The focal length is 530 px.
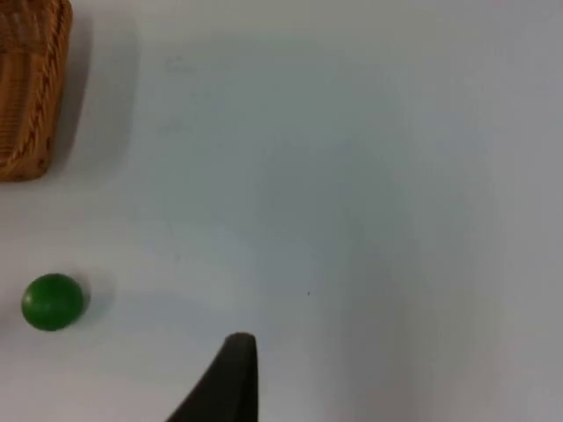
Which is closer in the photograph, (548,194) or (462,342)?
(462,342)

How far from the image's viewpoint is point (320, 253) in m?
0.438

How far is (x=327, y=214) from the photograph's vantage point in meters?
0.450

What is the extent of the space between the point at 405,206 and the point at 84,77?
12.84 inches

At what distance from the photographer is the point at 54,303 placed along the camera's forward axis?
40.2 cm

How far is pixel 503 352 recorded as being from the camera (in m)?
0.400

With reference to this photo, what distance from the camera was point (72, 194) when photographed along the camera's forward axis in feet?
1.554

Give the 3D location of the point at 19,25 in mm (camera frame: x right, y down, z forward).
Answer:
(-253, -195, 524)

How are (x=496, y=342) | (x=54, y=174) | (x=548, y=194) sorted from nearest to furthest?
(x=496, y=342)
(x=548, y=194)
(x=54, y=174)

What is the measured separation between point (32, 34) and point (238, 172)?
0.831ft

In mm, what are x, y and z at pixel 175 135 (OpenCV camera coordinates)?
(-95, -82, 488)

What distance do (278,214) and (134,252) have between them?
0.125 meters

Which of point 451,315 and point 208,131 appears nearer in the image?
point 451,315

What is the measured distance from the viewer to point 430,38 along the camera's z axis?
0.506m

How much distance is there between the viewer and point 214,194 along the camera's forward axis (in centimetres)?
46.3

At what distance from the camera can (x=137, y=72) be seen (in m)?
0.516

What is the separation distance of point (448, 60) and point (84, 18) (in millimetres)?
359
